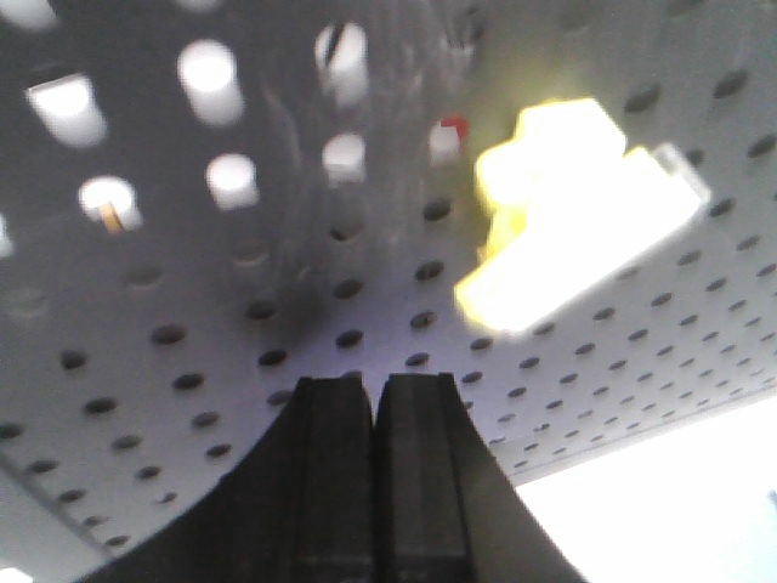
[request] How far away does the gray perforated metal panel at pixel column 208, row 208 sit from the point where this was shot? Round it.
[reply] 9 centimeters.
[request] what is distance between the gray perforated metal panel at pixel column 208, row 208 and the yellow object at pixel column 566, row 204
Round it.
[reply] 5 centimeters.
